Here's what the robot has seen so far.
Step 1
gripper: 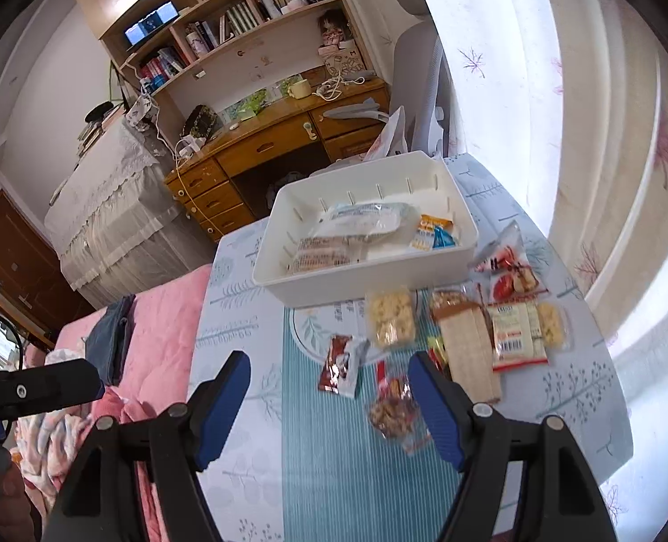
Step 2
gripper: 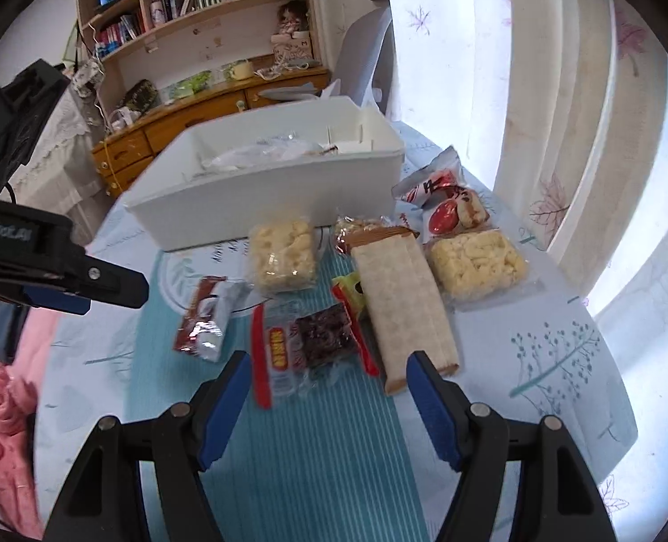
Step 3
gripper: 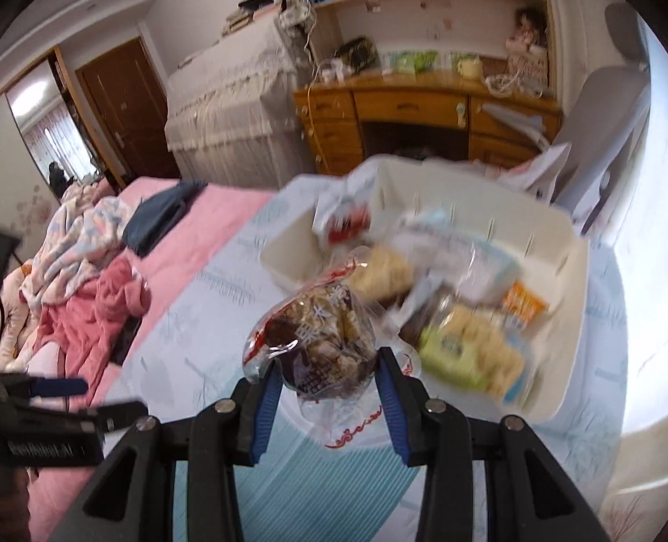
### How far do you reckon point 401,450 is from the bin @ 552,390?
176 mm

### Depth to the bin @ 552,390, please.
147 mm

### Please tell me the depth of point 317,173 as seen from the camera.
1559 mm

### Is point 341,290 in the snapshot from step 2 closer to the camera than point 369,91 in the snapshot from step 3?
yes

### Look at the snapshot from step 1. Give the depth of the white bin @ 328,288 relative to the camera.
385 mm

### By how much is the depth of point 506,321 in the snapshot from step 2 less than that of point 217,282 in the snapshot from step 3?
214 mm

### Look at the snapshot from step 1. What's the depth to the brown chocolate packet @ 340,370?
339 mm

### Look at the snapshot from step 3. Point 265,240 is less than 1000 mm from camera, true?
yes

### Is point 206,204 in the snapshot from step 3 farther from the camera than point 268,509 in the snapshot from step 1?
yes

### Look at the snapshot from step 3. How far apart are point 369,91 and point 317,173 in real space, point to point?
666 mm

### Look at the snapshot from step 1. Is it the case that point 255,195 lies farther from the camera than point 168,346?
yes

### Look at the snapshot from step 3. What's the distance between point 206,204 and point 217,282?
633 mm

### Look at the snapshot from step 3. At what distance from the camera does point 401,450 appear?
66 mm

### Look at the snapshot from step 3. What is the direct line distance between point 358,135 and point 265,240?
945 mm

